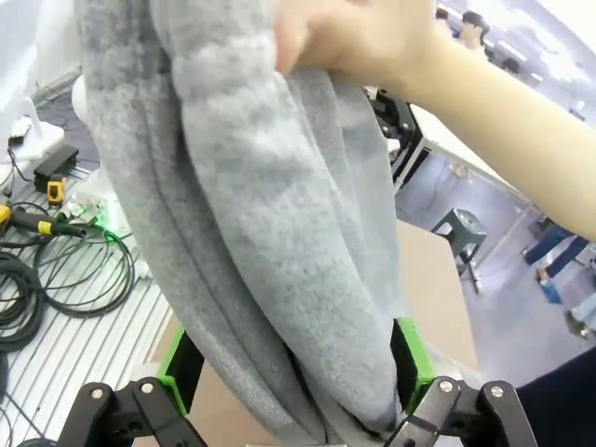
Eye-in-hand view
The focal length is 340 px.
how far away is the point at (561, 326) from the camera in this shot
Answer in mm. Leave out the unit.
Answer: 2309
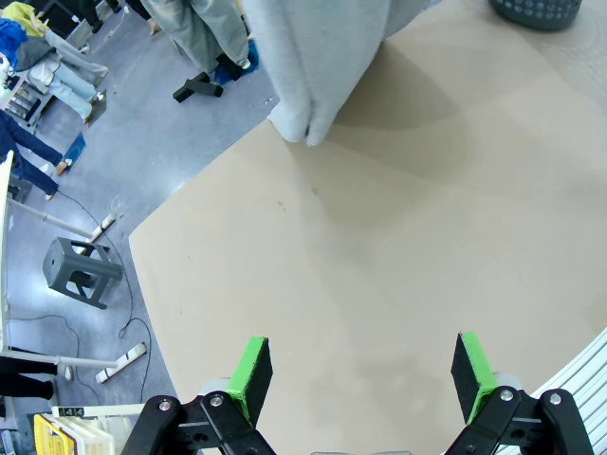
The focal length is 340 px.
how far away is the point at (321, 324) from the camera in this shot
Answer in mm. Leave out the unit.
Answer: 444
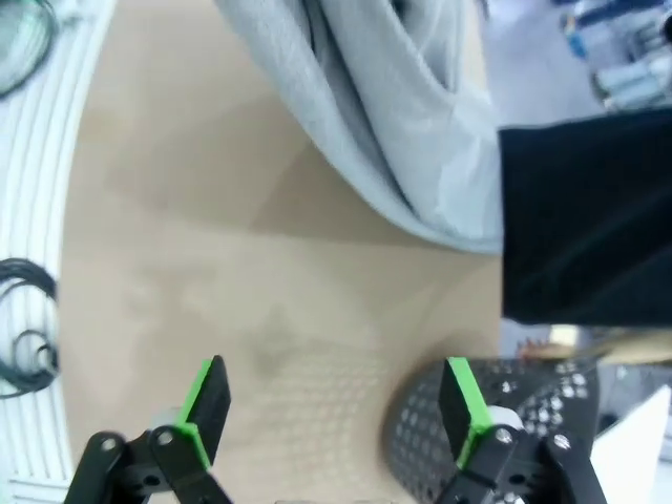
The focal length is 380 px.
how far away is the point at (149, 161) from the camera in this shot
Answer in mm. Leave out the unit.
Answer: 358
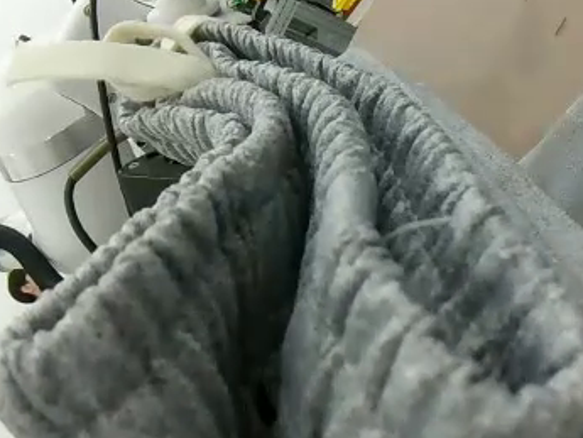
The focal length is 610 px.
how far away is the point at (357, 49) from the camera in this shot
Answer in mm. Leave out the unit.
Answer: 668
